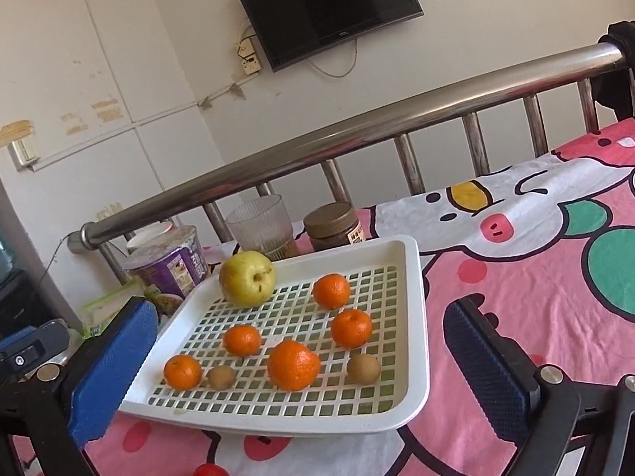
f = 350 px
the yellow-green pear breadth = 6.8 centimetres
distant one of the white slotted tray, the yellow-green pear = the yellow-green pear
